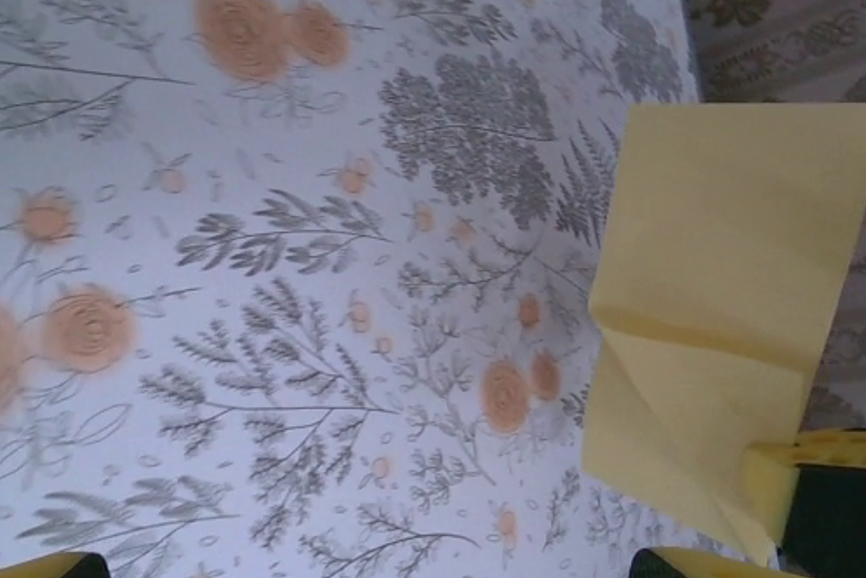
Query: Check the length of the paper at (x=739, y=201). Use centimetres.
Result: approximately 18.3 centimetres
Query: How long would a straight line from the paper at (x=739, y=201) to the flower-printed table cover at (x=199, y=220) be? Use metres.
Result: approximately 0.217 metres
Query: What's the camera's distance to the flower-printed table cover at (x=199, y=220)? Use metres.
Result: approximately 0.256 metres
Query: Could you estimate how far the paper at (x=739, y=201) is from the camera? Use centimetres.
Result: approximately 27.4 centimetres
